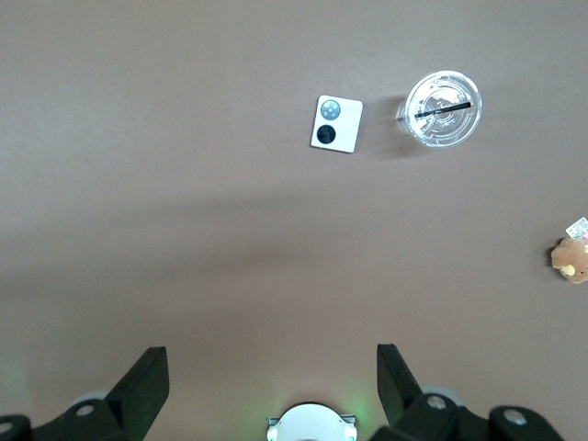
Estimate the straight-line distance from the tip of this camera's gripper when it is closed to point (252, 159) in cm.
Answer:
49.9

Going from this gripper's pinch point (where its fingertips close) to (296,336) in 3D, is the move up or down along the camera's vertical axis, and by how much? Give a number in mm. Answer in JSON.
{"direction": "down", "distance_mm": 168}

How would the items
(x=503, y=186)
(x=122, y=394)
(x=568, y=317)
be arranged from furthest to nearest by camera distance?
(x=568, y=317)
(x=503, y=186)
(x=122, y=394)

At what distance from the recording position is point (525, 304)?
2.176 ft

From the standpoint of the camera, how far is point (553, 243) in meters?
0.632

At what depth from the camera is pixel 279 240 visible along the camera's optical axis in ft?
2.164

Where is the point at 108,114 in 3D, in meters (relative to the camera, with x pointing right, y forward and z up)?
(-0.331, 0.623, 0.190)

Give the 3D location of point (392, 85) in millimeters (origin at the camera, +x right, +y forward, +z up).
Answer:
(160, 587, 226)

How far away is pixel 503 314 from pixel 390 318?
21.1 cm

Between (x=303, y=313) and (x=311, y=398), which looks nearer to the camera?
(x=303, y=313)

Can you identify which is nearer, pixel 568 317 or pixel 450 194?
pixel 450 194

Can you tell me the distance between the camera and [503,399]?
0.713 m

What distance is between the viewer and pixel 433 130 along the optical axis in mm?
479

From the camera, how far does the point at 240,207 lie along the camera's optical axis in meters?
0.649

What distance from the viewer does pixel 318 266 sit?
668mm

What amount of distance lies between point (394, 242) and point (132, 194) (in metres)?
0.489

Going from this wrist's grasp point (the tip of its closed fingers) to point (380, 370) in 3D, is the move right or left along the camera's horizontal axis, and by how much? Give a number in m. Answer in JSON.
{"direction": "right", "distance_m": 0.045}

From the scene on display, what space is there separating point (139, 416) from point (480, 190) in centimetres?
63.5

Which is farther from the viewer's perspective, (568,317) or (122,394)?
(568,317)

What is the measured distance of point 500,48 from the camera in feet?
1.849

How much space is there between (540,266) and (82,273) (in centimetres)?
87.2

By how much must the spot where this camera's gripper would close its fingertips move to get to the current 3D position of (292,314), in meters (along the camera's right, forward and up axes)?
(0.004, 0.529, -0.121)

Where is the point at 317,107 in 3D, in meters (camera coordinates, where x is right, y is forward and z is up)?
(0.036, 0.601, 0.195)

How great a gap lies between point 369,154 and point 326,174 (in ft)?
0.267

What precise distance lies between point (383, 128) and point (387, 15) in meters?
0.175

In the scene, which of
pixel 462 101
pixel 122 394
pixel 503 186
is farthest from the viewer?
pixel 503 186

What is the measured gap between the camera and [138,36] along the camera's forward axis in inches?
23.25
